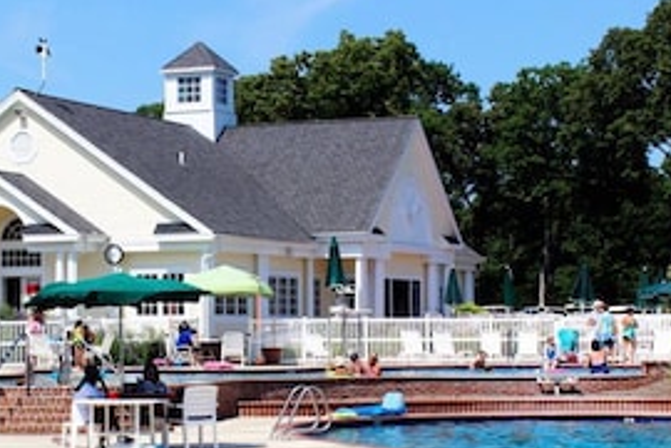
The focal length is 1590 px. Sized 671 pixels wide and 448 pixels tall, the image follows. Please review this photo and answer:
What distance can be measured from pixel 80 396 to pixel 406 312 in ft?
95.3

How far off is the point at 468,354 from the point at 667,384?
6222 millimetres

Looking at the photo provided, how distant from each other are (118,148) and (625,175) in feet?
95.4

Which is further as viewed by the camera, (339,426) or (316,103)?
(316,103)

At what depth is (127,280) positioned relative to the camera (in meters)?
24.4

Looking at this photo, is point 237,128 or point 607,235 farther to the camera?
point 607,235

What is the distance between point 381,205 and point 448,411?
665 inches

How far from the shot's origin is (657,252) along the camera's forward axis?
6592 cm

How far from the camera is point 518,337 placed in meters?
38.2

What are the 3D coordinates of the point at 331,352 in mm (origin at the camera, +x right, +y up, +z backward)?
(-86, -3051, -38031)

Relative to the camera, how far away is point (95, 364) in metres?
22.4

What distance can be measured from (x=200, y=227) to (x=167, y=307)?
2432mm

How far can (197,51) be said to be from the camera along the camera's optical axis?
5078 centimetres

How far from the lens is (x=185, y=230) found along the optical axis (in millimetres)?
39803

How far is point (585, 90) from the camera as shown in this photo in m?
65.2

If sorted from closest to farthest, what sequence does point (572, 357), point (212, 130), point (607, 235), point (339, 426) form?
point (339, 426), point (572, 357), point (212, 130), point (607, 235)

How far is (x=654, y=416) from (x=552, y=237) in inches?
1589

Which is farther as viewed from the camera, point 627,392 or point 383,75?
point 383,75

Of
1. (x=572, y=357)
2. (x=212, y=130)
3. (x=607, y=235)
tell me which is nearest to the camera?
(x=572, y=357)

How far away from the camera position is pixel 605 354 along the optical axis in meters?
35.6

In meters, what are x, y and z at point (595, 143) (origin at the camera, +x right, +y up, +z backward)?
(10.36, 3.20, -65.67)

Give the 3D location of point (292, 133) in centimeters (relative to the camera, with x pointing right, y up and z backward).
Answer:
(-137, 283, -5021)

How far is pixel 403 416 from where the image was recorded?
2907 centimetres
